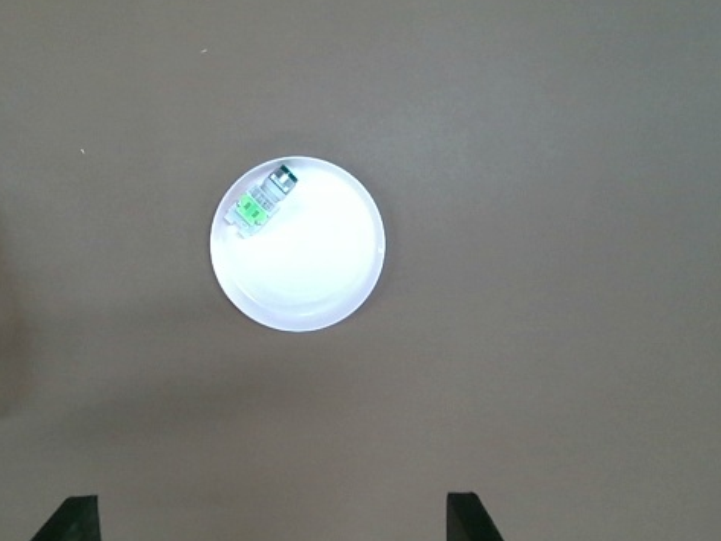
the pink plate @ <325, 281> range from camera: 64.2 centimetres
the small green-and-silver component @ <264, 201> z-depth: 60.4 centimetres
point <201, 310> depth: 63.8 centimetres
